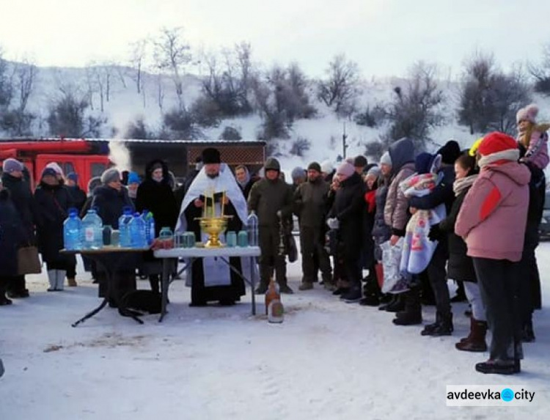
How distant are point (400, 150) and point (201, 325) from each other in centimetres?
261

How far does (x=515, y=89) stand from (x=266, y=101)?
1926cm

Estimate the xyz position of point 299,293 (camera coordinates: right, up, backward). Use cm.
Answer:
(31, -105, -823)

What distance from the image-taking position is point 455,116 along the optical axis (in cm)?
5225

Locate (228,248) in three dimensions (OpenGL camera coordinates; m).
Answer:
(-0.46, -0.38, -6.47)

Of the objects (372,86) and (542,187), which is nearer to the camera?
(542,187)

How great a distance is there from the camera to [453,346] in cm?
538

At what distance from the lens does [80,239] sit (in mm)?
6348

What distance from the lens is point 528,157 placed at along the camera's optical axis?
5.34 metres

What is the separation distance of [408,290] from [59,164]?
12.0 metres

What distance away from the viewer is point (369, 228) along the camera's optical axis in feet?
24.4

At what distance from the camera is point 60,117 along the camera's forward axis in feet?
162

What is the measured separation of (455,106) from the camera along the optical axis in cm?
5369

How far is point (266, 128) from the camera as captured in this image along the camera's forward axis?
49.1 m

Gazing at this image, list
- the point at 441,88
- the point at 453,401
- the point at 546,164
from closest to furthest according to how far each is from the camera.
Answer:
1. the point at 453,401
2. the point at 546,164
3. the point at 441,88

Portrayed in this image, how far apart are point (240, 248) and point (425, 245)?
185cm

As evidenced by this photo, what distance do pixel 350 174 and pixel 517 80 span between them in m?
49.0

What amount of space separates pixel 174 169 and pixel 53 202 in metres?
11.4

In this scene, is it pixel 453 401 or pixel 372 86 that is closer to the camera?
pixel 453 401

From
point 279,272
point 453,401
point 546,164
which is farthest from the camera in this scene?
point 279,272

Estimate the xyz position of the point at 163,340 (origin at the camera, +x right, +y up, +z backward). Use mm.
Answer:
(-984, -1156, -5781)

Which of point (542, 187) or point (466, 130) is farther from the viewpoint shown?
point (466, 130)

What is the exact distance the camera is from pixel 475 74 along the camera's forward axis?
51.9 meters
